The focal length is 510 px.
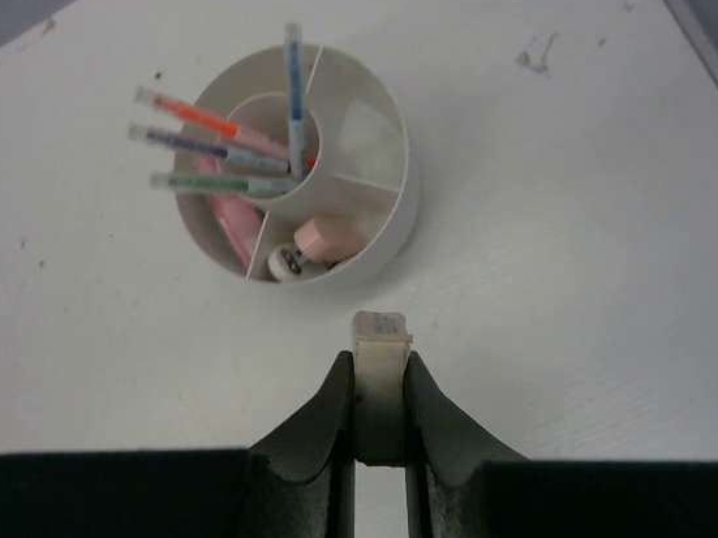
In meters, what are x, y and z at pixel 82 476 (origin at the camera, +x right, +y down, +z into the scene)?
(-0.018, 0.014, 0.034)

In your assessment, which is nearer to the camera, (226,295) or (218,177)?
(218,177)

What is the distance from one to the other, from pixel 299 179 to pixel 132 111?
0.24 meters

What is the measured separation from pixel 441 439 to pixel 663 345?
1.032 feet

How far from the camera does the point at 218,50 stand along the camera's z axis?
0.44 metres

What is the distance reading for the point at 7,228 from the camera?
0.47 metres

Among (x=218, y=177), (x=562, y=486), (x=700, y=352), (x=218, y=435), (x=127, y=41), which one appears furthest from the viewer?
(x=127, y=41)

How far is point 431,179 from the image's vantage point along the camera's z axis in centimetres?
38.3

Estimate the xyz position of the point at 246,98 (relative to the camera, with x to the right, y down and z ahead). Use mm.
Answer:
(-71, -108, 335)

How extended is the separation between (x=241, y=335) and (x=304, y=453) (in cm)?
33.7

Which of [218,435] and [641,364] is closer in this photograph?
[641,364]

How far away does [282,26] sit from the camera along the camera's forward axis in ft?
1.41

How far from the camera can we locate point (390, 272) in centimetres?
38.0

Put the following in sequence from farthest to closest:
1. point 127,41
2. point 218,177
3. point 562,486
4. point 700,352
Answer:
point 127,41
point 700,352
point 218,177
point 562,486

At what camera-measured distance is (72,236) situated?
17.67 inches

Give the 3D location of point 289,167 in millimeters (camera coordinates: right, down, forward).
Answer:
(-39, -58, 297)

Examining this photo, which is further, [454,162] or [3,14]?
[3,14]

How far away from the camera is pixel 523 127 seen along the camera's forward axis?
14.63 inches

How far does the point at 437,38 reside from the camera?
1.301 ft

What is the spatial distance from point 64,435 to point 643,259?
0.47m

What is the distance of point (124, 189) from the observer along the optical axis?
443 millimetres

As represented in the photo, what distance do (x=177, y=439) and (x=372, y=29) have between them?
1.170 feet

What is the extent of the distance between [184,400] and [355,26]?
0.32 m
